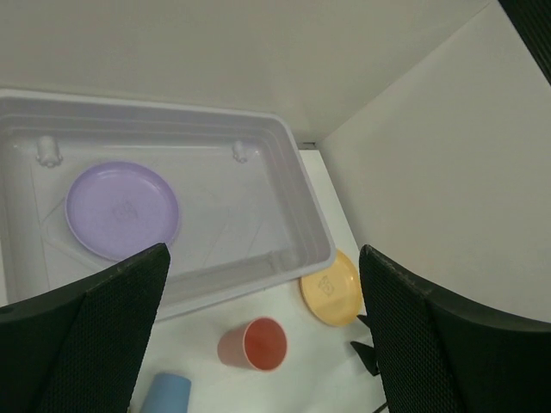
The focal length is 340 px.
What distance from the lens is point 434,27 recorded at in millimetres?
702

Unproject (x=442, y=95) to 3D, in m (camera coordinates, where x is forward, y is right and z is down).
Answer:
(0.775, 0.387, -0.265)

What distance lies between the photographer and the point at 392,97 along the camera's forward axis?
87.5 centimetres

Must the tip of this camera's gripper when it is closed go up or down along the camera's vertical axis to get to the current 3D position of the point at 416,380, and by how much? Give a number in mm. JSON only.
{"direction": "down", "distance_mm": 28}

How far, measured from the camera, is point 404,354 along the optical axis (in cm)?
9.5

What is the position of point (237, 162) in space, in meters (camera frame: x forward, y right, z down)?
(0.848, -0.096, -0.119)

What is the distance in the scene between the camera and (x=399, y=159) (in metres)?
0.880

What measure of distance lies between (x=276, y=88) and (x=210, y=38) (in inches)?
8.65

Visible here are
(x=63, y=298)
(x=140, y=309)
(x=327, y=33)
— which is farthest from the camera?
(x=327, y=33)

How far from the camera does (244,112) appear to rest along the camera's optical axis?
773 mm

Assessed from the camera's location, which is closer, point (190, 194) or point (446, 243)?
point (190, 194)

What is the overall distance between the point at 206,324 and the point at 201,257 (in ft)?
0.433

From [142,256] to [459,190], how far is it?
803mm

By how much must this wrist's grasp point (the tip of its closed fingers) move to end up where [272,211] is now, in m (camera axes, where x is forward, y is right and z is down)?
(0.698, -0.002, -0.012)

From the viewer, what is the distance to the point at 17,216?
1.752ft

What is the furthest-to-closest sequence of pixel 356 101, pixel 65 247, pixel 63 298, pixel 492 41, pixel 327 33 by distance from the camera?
pixel 356 101
pixel 492 41
pixel 327 33
pixel 65 247
pixel 63 298

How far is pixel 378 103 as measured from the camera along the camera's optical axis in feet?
2.981

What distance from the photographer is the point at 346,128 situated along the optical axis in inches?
39.38

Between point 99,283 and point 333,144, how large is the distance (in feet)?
3.290

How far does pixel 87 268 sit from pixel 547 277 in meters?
0.861

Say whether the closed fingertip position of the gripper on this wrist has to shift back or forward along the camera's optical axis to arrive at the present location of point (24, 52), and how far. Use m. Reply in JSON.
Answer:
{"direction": "forward", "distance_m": 0.315}

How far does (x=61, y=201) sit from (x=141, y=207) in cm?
13.5

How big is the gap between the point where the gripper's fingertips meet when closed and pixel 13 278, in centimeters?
50.1

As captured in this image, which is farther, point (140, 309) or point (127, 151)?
point (127, 151)

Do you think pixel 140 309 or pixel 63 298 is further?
pixel 140 309

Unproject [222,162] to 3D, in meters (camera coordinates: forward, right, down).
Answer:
(0.822, -0.128, -0.115)

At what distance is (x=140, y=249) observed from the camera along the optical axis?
2.064 ft
